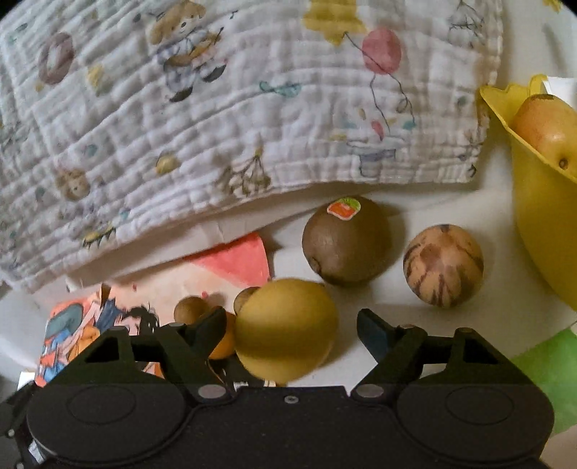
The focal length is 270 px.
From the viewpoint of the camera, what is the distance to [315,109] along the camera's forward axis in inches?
5.08

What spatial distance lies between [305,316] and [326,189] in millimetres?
98

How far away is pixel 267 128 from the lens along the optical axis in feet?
0.450

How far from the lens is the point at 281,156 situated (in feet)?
0.489

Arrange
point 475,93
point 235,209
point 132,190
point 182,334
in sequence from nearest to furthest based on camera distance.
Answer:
point 182,334 → point 475,93 → point 132,190 → point 235,209

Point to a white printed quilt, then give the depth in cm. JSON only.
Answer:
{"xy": [216, 126], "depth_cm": 13.5}

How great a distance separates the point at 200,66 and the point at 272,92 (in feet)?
0.136

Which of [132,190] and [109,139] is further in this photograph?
[132,190]

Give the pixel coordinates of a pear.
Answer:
(548, 126)

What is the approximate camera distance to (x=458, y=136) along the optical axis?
0.141 metres

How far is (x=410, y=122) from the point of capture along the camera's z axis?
0.434 feet

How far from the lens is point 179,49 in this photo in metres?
0.102

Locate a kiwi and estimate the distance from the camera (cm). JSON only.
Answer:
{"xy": [346, 242], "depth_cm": 16.2}

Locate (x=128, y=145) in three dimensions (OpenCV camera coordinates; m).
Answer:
(-0.100, -0.063, 0.135)

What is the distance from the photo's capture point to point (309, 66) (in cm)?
11.3

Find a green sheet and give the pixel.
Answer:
(548, 375)

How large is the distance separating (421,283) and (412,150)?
0.262 ft

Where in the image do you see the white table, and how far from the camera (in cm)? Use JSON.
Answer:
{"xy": [361, 299], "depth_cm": 17.5}

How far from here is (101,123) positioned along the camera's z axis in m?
0.121

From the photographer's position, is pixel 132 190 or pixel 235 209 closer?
pixel 132 190

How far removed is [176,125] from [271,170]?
62 millimetres

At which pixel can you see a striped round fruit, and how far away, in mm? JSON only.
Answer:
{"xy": [443, 265], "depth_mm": 129}

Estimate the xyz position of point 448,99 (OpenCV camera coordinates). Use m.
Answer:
(0.093, -0.088, 0.122)
